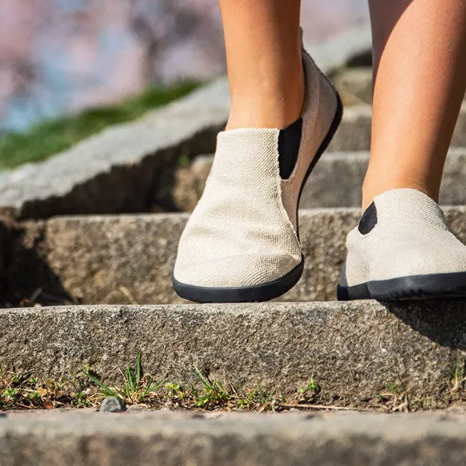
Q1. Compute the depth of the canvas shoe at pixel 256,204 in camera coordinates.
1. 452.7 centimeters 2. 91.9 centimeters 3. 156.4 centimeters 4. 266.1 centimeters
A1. 2

